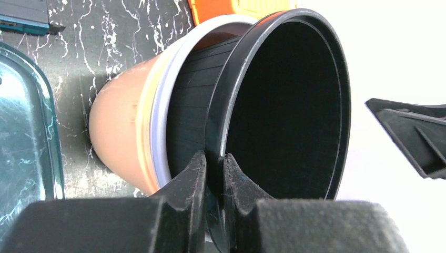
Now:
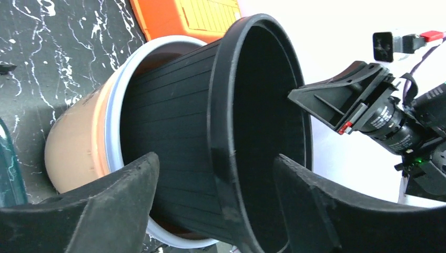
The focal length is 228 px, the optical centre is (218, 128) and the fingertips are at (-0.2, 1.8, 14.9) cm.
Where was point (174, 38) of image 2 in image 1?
[235, 18]
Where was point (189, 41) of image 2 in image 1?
[248, 23]
